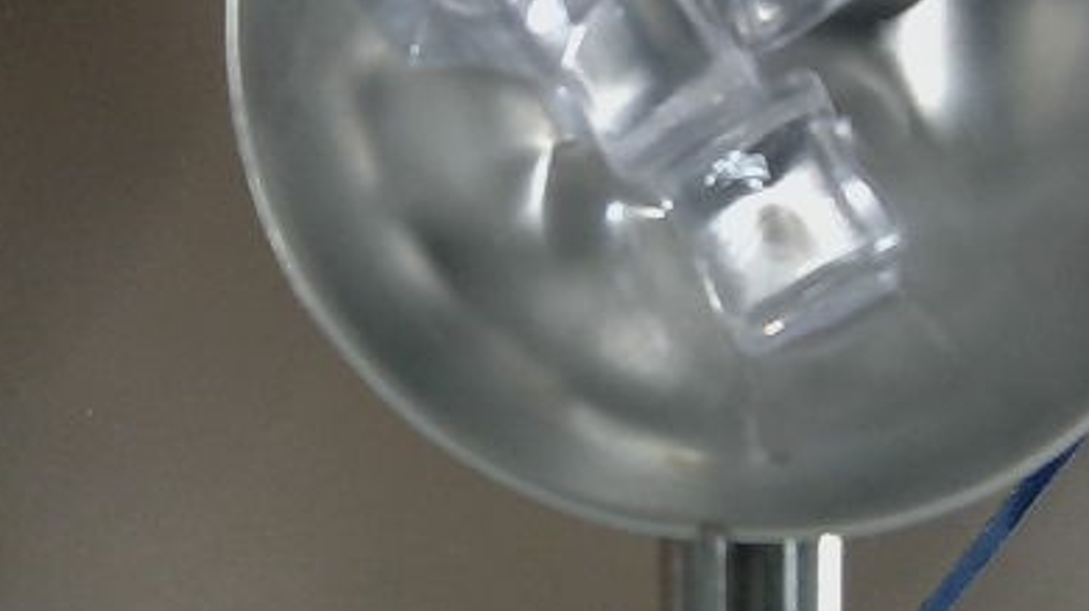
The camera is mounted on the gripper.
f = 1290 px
The ice near column 791, row 235 measures 1.9 cm across.
The range from the camera to the ice near column 791, row 235 is 13.4 cm.
